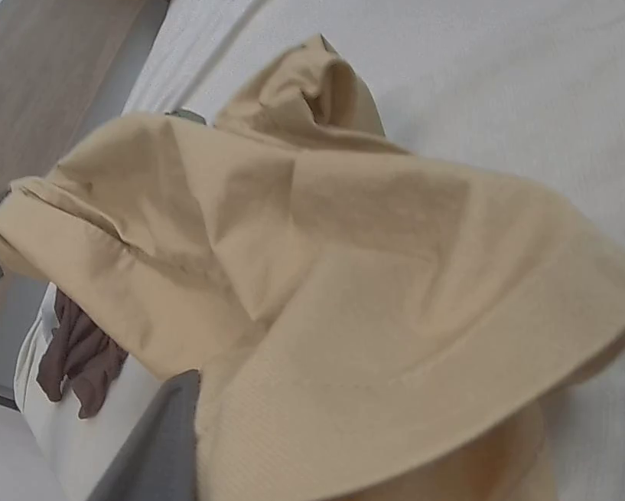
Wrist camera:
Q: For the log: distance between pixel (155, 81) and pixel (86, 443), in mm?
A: The distance is about 764 millimetres.
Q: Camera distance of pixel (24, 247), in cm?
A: Depth: 22 centimetres.
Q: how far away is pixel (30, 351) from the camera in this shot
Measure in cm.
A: Estimated at 72 centimetres.
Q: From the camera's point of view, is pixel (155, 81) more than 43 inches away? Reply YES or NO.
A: NO.
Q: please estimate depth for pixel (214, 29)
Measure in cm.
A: Close to 67 centimetres.
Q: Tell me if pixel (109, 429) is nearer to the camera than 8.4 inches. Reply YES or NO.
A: NO.
